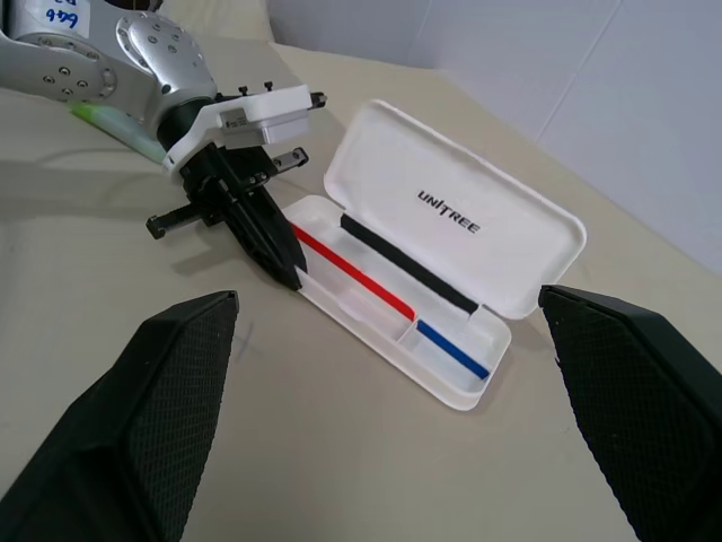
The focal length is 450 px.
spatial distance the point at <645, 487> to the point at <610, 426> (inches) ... 0.4
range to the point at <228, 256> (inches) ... 12.0
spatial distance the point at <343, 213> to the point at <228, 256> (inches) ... 4.2
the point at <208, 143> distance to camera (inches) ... 10.8
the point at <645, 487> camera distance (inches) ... 2.6
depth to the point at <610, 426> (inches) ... 3.0
